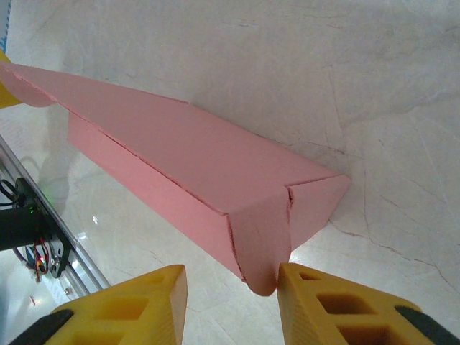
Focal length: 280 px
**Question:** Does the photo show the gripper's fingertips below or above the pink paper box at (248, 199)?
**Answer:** below

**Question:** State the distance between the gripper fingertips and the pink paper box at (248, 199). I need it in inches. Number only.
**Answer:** 1.2

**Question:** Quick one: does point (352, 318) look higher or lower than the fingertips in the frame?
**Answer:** lower

